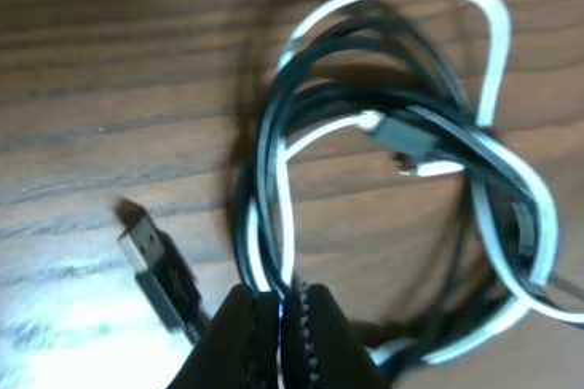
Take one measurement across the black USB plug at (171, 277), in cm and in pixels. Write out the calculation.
True size ≈ 1.5 cm
Edges: (145, 294), (187, 268)
Size in the image = sqrt((187 - 145)^2 + (294 - 268)^2) = 49 px
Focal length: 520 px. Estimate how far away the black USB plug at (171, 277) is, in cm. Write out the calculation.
Depth = focal length * true size / size in the image = 520 * 1.5 / 49 = 15.9 cm
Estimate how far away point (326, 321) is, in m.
0.077
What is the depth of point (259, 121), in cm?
16.5
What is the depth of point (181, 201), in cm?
16.3
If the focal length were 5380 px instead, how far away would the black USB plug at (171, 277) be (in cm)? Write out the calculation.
Depth = focal length * true size / size in the image = 5380 * 1.5 / 49 = 164.7 cm
